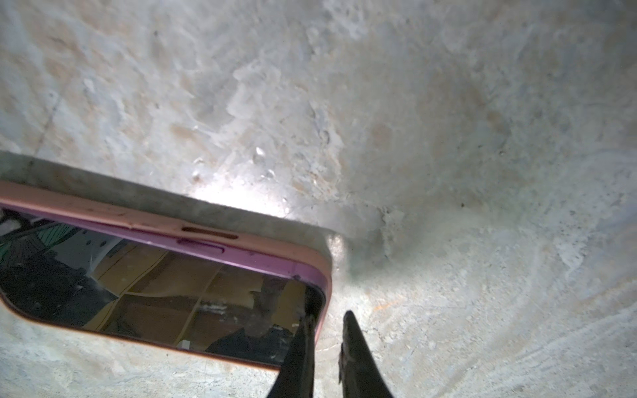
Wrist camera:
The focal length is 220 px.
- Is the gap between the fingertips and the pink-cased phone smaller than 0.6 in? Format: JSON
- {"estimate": false}
